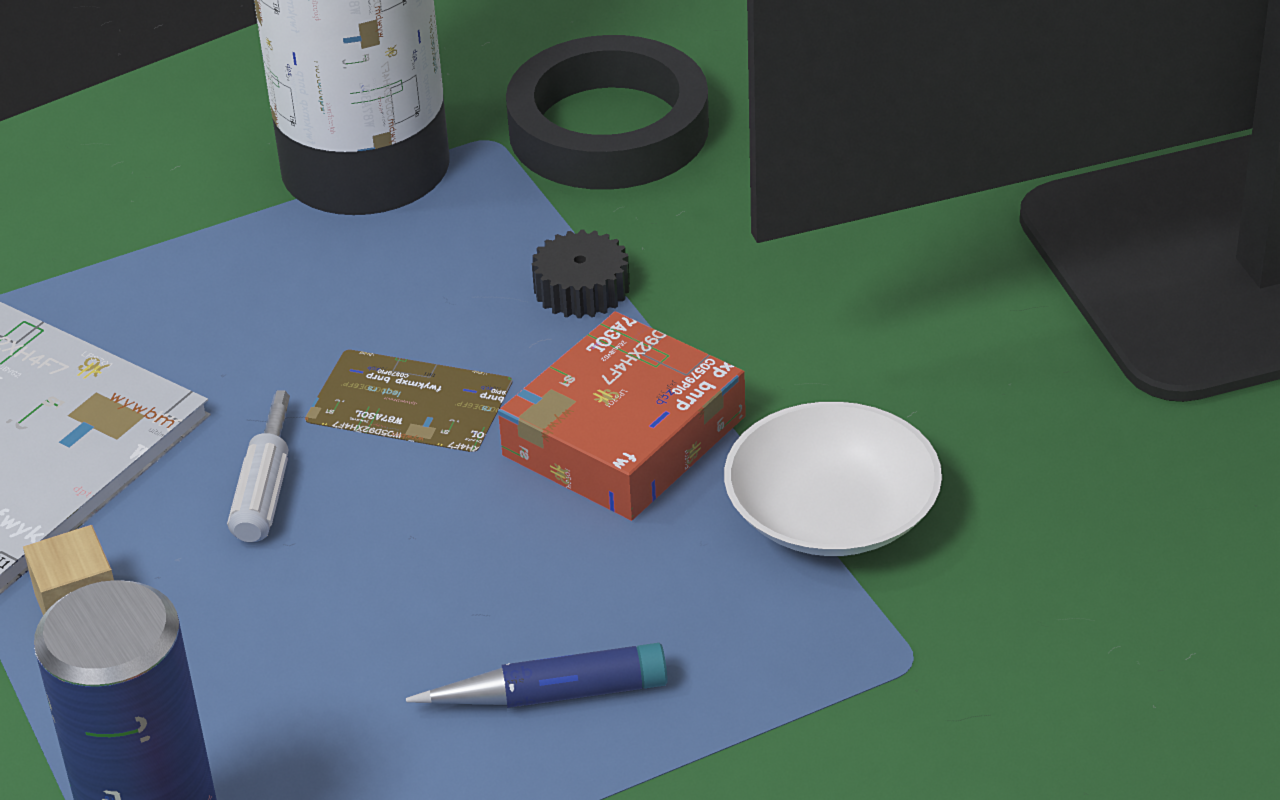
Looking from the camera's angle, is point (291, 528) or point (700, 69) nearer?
point (291, 528)

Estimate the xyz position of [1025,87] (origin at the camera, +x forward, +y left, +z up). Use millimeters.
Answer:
(1259, -172, 139)

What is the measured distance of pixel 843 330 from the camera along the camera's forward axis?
4.439 ft

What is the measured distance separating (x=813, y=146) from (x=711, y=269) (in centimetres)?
16.2

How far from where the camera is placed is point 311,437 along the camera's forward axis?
130.9cm

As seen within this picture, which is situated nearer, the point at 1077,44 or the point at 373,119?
the point at 1077,44

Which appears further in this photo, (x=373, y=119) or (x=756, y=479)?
(x=373, y=119)

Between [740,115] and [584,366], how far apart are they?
0.25 metres

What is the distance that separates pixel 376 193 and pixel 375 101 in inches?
2.19

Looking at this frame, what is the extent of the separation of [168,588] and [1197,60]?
519mm

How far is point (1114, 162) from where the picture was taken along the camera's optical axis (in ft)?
4.74

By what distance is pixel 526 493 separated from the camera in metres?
1.27

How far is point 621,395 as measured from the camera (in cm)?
127.8

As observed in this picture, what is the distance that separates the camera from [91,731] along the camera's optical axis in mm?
1035

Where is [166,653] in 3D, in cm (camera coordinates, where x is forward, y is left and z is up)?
(102.8, 17.2, -9.2)

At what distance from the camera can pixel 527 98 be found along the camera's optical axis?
146.6 cm

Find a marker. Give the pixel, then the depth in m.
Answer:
(557, 678), 1.167 m

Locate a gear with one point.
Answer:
[580,273]

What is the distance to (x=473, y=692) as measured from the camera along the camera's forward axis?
1.17m
